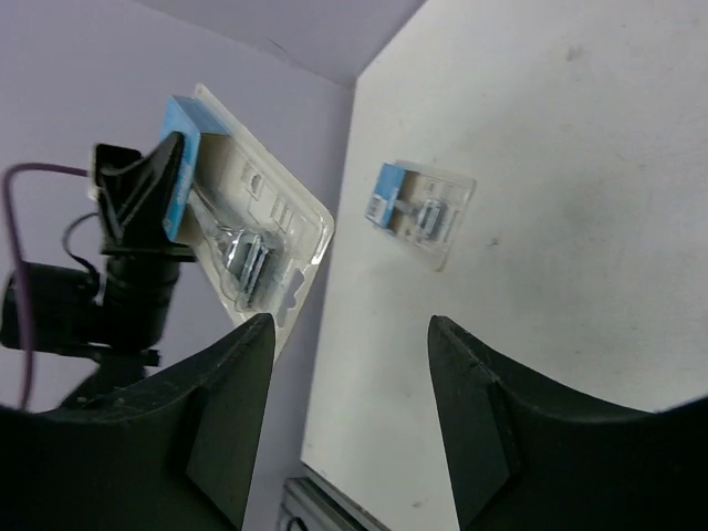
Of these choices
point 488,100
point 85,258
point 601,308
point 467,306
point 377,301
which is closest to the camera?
point 601,308

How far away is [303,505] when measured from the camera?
64.1 cm

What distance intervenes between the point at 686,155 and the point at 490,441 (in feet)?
0.898

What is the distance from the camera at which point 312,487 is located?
65.4 cm

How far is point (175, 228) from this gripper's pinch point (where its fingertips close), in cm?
19.0

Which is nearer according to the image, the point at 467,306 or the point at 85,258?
the point at 467,306

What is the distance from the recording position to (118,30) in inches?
27.54

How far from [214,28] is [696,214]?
0.779 metres

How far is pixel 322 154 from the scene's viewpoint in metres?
0.835

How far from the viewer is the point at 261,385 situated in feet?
0.437

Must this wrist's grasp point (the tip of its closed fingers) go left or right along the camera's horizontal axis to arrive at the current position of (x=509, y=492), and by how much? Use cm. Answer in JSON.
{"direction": "right", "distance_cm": 2.9}

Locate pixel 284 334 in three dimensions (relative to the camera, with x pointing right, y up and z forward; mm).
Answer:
(-35, -37, 229)

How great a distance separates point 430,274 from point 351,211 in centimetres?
28.3

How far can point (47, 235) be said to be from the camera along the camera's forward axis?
0.624 meters

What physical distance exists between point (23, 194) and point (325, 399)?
0.532 metres

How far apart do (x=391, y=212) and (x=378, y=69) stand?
0.342 meters

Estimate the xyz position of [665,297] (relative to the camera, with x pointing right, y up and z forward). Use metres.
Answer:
(0.187, -0.020, 0.256)

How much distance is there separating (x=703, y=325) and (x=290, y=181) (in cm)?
23.6

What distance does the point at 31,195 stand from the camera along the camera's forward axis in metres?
0.622

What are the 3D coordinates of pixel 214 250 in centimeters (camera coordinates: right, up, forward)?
(-8.3, 0.8, 26.3)

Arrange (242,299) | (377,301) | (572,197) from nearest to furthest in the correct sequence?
1. (242,299)
2. (572,197)
3. (377,301)

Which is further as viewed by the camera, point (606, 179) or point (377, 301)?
point (377, 301)

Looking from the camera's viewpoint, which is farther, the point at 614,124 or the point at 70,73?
the point at 70,73

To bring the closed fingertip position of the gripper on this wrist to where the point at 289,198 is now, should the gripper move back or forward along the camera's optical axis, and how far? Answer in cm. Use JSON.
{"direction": "forward", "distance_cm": 7.5}

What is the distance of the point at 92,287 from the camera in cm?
35.8

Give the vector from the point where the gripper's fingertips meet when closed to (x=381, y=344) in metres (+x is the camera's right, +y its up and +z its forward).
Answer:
(0.040, -0.083, 0.399)

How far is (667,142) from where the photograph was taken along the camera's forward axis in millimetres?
275
